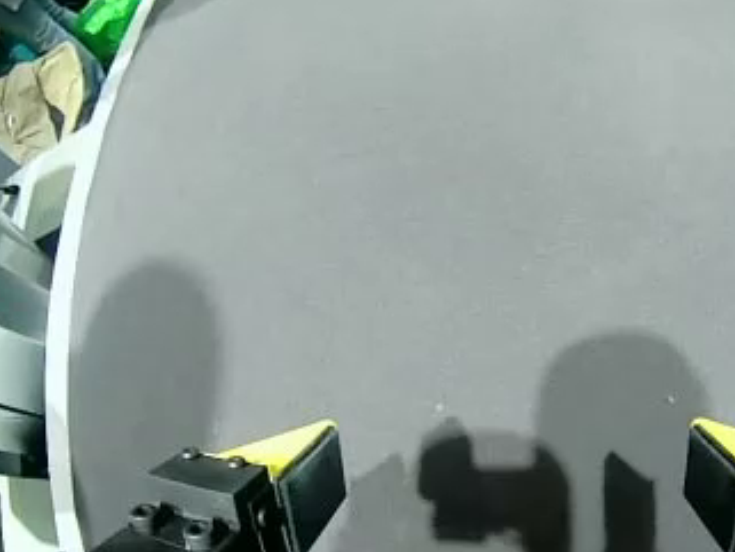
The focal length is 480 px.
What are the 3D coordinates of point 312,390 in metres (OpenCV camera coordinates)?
(-0.028, 0.053, 0.226)

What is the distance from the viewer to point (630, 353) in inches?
7.13

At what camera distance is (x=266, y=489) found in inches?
3.36

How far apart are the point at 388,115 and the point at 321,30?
10.9cm

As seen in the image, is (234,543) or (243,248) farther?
(243,248)

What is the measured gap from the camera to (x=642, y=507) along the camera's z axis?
0.519ft

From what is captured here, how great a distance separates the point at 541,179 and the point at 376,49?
147mm

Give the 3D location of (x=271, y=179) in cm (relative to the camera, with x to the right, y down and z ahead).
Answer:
(-5.8, -5.5, 28.0)

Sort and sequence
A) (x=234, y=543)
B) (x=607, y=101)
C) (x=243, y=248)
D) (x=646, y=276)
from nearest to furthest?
1. (x=234, y=543)
2. (x=646, y=276)
3. (x=607, y=101)
4. (x=243, y=248)

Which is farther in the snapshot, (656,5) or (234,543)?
(656,5)

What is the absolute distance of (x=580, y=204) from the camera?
0.212 metres

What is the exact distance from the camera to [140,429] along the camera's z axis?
0.255 metres

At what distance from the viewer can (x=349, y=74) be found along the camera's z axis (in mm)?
291

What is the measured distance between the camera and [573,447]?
17.7 centimetres

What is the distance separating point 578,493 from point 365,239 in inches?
6.08

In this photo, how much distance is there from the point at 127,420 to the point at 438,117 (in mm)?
255

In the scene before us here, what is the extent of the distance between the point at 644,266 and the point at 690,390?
61 millimetres

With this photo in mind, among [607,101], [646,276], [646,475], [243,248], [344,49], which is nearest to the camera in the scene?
[646,475]

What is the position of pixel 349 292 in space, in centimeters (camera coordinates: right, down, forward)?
(-0.9, 0.8, 23.6)

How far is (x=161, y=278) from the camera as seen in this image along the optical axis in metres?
0.285

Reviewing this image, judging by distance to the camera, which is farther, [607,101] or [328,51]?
[328,51]

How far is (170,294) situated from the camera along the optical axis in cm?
27.7

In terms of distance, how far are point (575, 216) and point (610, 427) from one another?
0.099m
